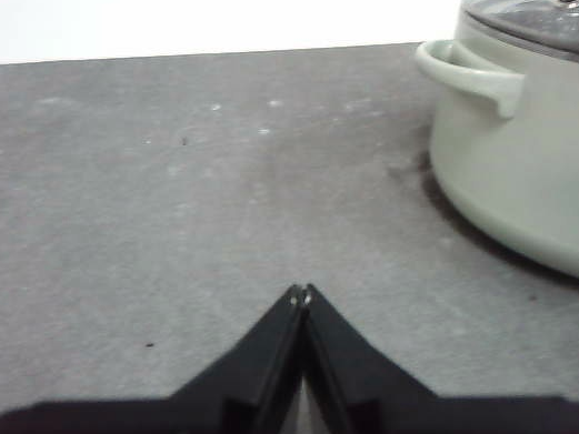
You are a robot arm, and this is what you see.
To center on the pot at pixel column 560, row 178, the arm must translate right.
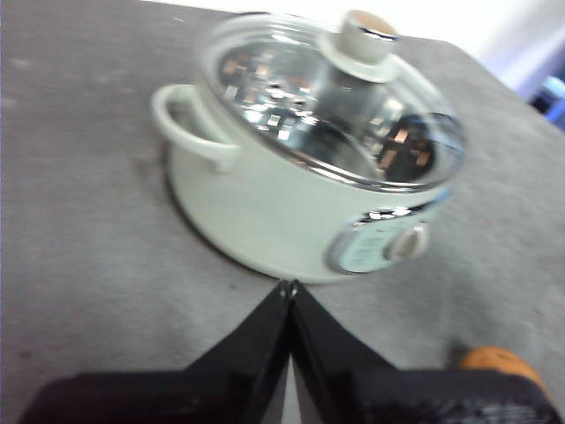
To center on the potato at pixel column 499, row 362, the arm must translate right.
